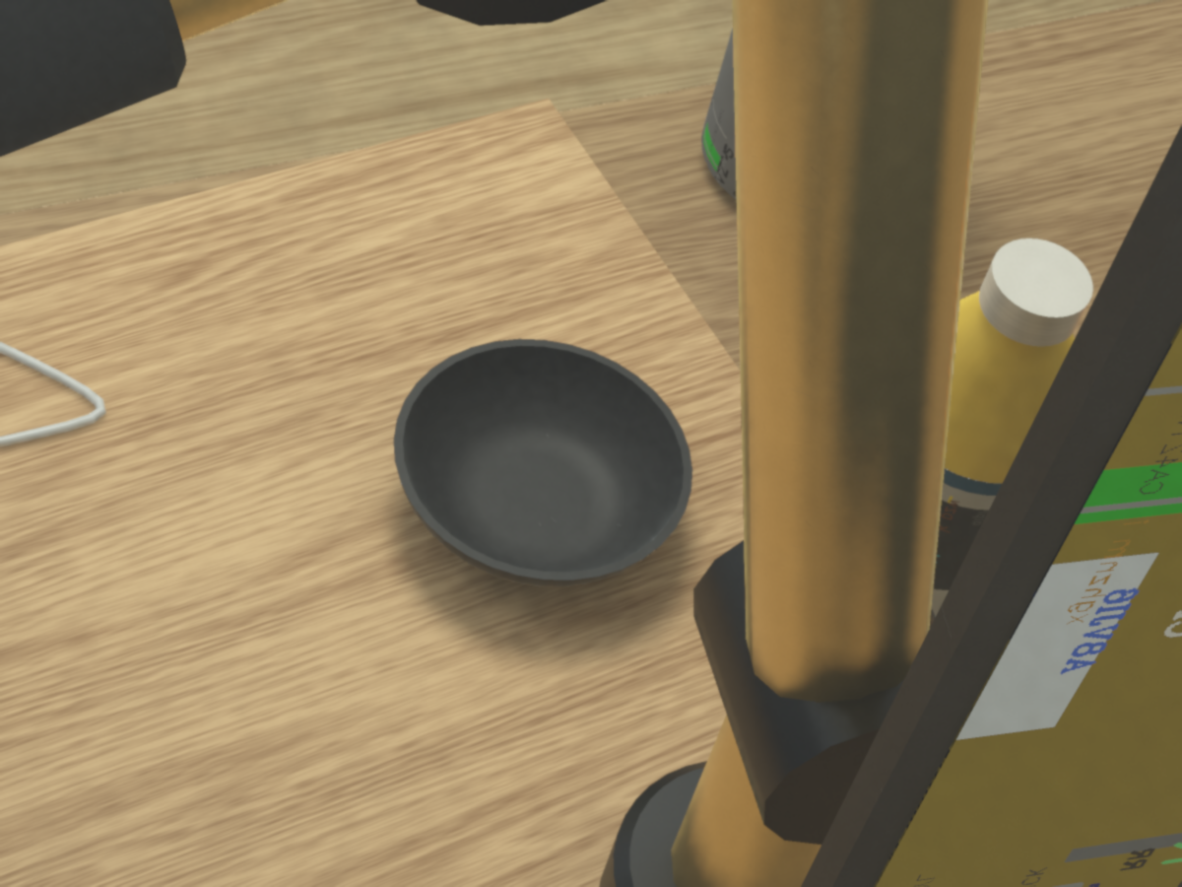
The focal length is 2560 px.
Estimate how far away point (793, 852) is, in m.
0.679
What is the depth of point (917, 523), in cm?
56.5
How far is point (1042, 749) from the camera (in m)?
0.446
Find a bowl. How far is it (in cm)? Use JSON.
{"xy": [542, 461], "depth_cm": 84.9}
